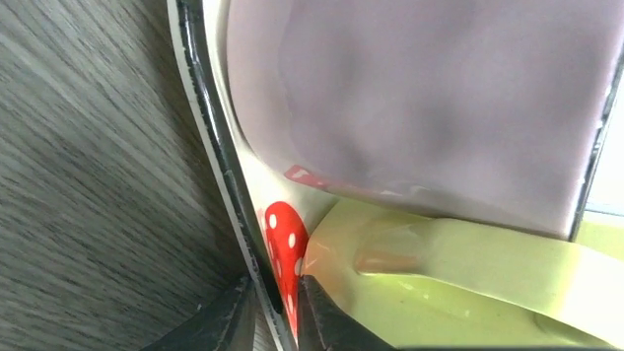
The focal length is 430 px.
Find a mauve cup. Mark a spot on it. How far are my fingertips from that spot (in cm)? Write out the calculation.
Where the fingertips would meet: at (272, 283), depth ≈ 14.9 cm
Mauve cup: at (420, 99), depth ≈ 8.2 cm
Forward = object depth - fingertip depth = 8.2 - 14.9 = -6.7 cm
Right of the fingertips ≈ 3.0 cm
Down from the fingertips ≈ -4.4 cm
Straight-line distance = sqrt(forward^2 + right^2 + down^2) = sqrt((-6.7)^2 + 3.0^2 + (-4.4)^2) = 8.6 cm
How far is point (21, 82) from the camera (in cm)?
7.9
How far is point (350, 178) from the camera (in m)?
0.110
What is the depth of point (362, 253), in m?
0.137
